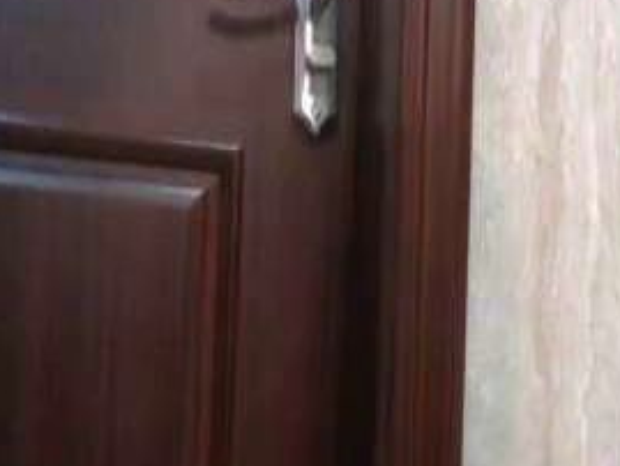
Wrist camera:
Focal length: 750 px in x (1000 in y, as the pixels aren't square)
Question: Give me the range from the camera to the point at <100, 121>. Give it in meters.
Answer: ~0.693m

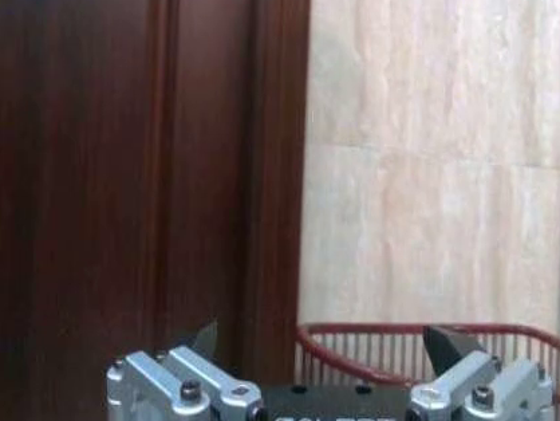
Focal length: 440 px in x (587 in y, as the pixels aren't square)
Question: Give me the range from the camera to the point at <55, 223>. Give it in meters.
Answer: ~0.658m

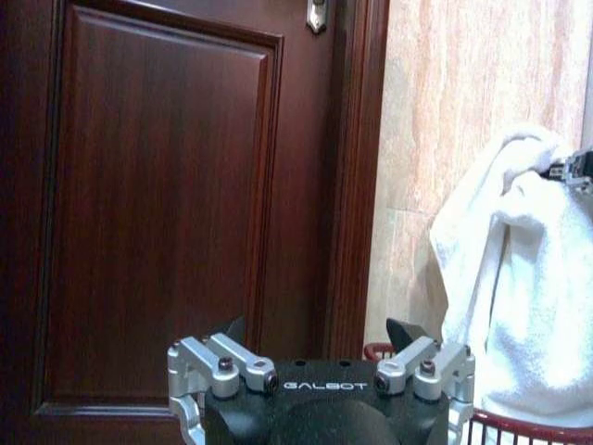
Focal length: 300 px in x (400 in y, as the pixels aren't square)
Question: Give me the range from the camera to the point at <319, 297>. Give it in meters.
Answer: ~0.618m

